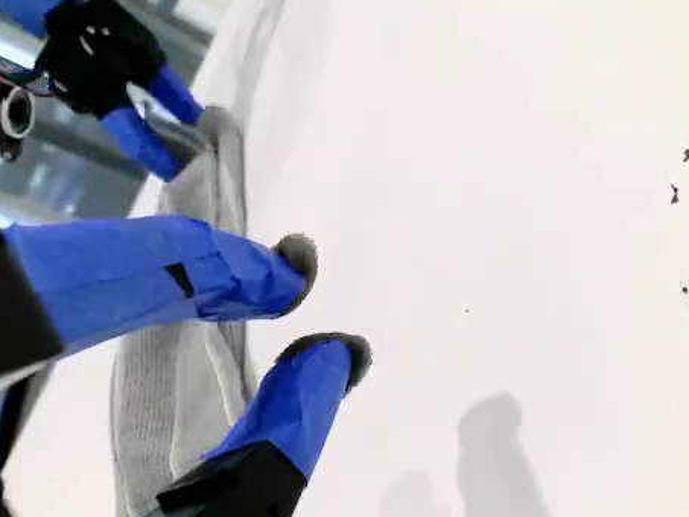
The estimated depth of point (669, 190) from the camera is 13.4 cm.
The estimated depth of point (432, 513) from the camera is 16.4 cm.
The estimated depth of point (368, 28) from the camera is 31.7 cm.
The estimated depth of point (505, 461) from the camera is 14.8 cm.
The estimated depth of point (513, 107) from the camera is 19.2 cm.
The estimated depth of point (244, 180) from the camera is 41.9 cm.
